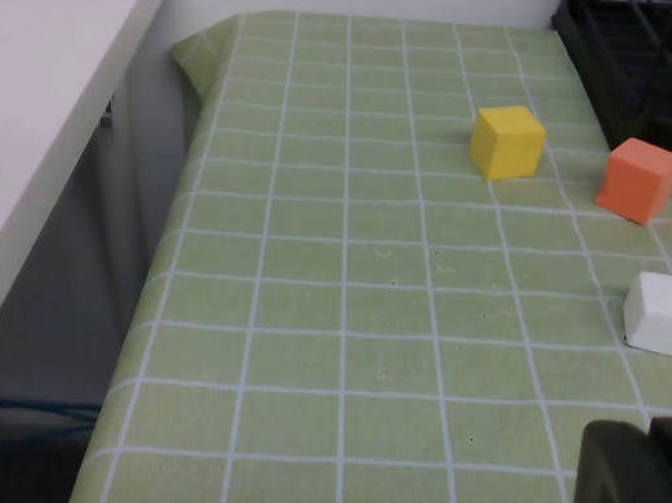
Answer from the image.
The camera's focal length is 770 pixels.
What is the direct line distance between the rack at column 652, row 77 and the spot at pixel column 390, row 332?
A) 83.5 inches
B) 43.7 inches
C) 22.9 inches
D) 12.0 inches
D

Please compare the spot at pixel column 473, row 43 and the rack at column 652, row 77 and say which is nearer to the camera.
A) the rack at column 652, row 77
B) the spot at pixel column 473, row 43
A

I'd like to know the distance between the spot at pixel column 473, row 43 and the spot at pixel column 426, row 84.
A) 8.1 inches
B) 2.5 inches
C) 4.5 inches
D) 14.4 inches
C

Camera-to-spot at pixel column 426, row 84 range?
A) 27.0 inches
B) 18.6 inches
A

